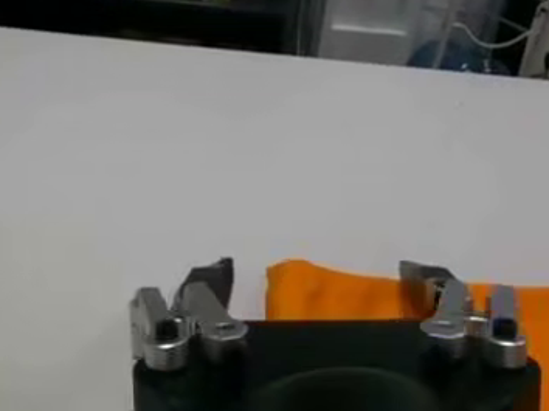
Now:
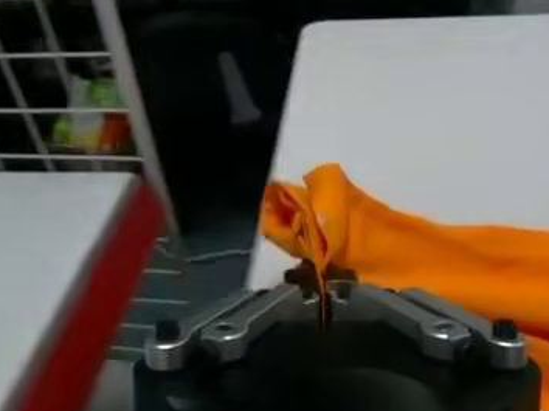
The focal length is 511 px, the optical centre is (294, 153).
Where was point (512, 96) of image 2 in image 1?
[114, 186]
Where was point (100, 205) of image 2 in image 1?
out of view
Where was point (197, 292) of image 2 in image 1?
out of view
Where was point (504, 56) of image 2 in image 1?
[155, 107]
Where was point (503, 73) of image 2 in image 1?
[131, 138]
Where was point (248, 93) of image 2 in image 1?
out of view
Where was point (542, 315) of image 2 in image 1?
out of view
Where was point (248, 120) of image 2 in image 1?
out of view
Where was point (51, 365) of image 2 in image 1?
out of view
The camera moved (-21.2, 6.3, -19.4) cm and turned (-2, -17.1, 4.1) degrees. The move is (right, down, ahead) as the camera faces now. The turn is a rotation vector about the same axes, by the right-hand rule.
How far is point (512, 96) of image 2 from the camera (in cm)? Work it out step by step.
Match in image 1: (114, 186)
Lens distortion: small
Corrected for the turn = (114, 186) rotated by (2, 17.1, -4.1) degrees = (275, 173)
Disparity in x = 275 - 512 = -237 px
Pixels from centre = 275 - 294 = -19 px
Depth = (focal length * move right - pixels from centre * move ahead) / disparity = (511 * (-21.2) - (-19) * (-19.4)) / (-237) = (-10833.2 - 368.6) / (-237) = -11201.8 / (-237) = 47.3 cm
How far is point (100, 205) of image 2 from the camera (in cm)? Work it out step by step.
Match in image 1: out of view, so can't triangulate
Depth by eye ~ 41.3 cm
